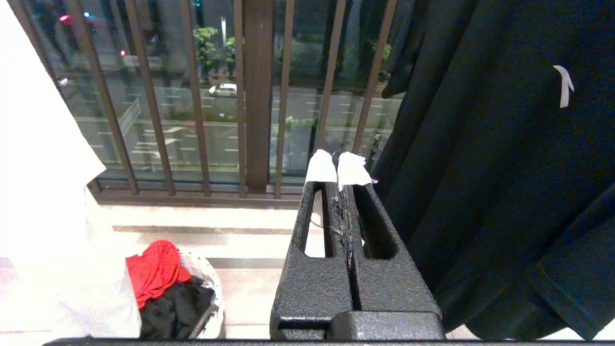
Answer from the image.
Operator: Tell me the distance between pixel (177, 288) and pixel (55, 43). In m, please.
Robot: 0.735
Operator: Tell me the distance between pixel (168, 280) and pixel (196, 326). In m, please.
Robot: 0.171
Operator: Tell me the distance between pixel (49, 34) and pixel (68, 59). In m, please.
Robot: 0.068
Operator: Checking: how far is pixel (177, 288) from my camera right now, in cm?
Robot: 84.1
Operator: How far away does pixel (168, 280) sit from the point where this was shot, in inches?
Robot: 32.8
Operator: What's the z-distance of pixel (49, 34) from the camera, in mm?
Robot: 816
